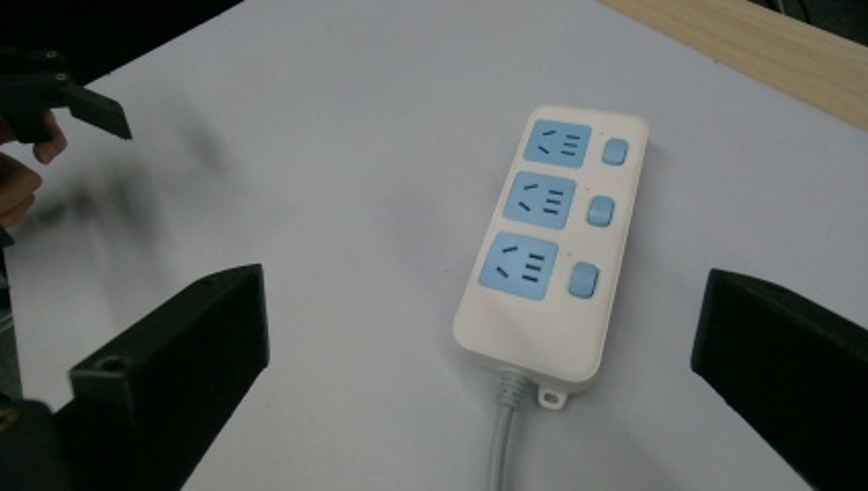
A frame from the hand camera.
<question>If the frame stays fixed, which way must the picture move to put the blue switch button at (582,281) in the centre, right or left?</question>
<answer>left</answer>
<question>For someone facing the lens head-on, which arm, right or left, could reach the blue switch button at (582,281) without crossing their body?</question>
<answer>left</answer>
